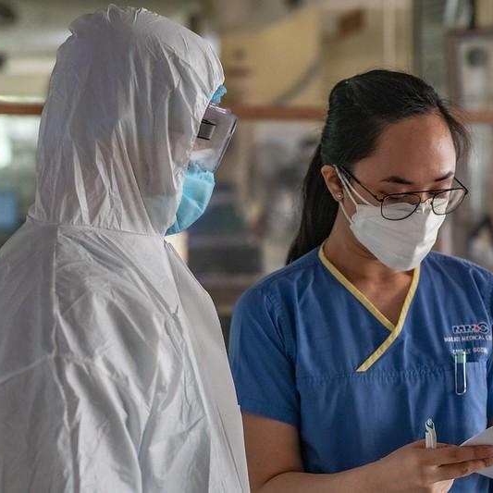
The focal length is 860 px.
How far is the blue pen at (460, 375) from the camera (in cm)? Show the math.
Edge pixels: (459, 349), (460, 395)
Real size across the view ≈ 6.9 cm
Size in the image = √((460 - 459)² + (395 - 349)²) = 46 px
Distance = focal length · real size / size in the image = 860 · 6.9 / 46 = 129.0 cm
